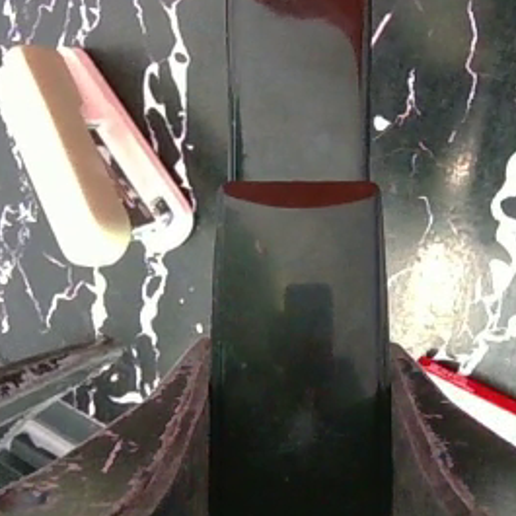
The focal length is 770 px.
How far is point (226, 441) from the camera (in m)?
0.118
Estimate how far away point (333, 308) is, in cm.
11.5
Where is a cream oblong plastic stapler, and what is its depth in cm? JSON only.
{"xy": [104, 187], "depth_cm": 30.8}
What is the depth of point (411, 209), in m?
0.287
